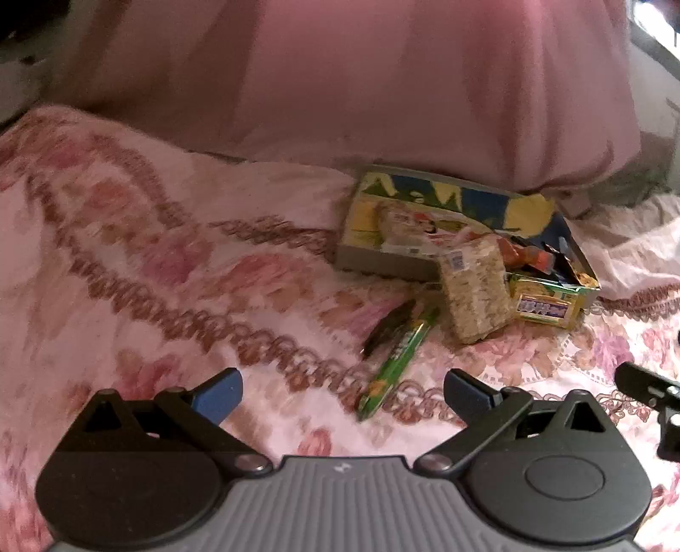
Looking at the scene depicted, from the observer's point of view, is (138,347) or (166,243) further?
(166,243)

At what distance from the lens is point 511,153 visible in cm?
51.5

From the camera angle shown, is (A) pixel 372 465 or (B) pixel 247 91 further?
(B) pixel 247 91

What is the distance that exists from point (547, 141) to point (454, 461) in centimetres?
65.0

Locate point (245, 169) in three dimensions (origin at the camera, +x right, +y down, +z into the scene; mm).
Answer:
(-176, -223, 508)

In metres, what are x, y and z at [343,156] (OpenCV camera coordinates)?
(-0.004, -0.277, 0.587)

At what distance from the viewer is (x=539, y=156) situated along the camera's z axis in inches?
19.41

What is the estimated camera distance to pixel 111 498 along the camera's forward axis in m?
0.04

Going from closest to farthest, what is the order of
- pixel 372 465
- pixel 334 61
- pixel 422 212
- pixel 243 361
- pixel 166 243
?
1. pixel 372 465
2. pixel 243 361
3. pixel 166 243
4. pixel 422 212
5. pixel 334 61

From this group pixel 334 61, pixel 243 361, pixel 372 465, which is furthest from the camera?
pixel 334 61

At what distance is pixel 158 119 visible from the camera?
0.63 meters

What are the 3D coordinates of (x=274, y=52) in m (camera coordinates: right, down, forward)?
(-0.145, -0.502, 0.498)

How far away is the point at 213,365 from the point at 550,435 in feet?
0.86

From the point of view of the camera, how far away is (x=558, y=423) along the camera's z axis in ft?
0.22

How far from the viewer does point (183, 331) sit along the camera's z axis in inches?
11.67

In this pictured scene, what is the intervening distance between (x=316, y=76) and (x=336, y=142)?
0.516 feet

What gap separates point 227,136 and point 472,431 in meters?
0.77

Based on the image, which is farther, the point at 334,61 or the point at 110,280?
the point at 334,61

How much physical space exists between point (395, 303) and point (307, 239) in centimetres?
13.9

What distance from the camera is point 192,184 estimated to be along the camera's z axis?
1.500ft

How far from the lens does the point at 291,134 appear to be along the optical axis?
630 mm

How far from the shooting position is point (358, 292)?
1.171 feet

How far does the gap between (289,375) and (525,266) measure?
0.30 m
